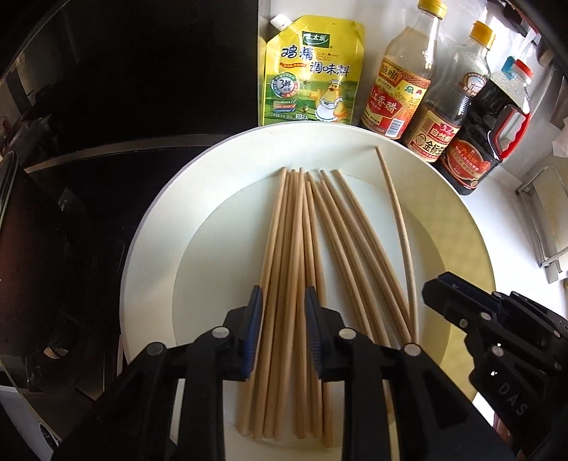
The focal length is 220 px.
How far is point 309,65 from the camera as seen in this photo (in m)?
0.211

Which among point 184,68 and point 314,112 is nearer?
point 184,68

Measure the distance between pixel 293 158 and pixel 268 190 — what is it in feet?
0.131

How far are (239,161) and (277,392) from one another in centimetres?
18.6

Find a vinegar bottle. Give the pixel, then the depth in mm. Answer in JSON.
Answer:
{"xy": [401, 88], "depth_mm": 176}

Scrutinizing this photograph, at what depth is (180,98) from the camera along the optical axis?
0.201m

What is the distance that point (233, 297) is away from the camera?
160 millimetres

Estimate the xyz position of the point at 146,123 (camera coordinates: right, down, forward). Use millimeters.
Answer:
(-193, -160, 229)

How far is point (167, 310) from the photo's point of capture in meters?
0.144

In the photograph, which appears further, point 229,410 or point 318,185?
point 318,185

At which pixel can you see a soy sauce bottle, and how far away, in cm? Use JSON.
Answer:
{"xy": [447, 106], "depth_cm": 17.5}

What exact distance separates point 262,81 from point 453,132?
0.264m

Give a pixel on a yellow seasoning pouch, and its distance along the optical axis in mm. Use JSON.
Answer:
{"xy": [312, 74], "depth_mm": 221}

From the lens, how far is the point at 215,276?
0.166 m

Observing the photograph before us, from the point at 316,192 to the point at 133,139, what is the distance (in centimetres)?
29.0

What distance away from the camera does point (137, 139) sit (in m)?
0.252

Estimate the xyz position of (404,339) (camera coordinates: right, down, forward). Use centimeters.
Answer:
(10.2, 8.6, 14.8)

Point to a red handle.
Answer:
(521, 134)

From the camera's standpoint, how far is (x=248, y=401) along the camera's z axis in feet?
0.404

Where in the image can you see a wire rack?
[539,220]

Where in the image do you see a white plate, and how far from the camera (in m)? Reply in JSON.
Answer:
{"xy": [159, 248], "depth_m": 0.138}

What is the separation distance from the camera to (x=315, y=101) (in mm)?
246
